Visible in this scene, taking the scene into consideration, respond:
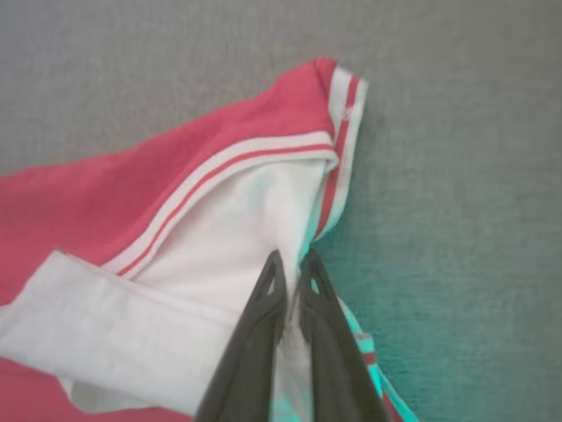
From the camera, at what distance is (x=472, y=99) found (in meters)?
0.125

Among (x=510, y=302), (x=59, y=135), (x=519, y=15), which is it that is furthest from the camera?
(x=59, y=135)

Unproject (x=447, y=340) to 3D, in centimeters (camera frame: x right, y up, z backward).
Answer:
(6.6, -5.1, -10.7)

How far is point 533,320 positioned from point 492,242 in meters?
0.033

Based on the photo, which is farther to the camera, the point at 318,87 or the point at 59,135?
the point at 59,135

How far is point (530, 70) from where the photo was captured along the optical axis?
12.3cm

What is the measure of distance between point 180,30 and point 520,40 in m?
0.168

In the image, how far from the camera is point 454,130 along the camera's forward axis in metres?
0.123

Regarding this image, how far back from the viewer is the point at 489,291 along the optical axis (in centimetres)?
10.7

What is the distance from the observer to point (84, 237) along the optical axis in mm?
146

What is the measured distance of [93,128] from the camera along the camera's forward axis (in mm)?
160

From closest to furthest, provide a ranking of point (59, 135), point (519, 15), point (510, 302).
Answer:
point (510, 302) < point (519, 15) < point (59, 135)

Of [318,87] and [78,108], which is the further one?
[78,108]

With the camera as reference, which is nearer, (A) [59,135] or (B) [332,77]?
(B) [332,77]

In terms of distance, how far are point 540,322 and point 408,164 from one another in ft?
0.263

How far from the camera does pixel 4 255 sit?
0.152 metres

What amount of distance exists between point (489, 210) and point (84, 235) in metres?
0.188

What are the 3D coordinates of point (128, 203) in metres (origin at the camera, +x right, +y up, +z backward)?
(-0.075, 0.003, -0.144)

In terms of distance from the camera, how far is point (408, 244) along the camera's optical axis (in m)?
0.117

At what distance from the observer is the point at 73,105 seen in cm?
16.7

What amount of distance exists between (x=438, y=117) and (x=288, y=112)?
65 mm

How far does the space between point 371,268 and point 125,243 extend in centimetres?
11.4

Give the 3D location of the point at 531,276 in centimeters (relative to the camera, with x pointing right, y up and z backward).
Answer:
(9.8, -2.5, -10.6)
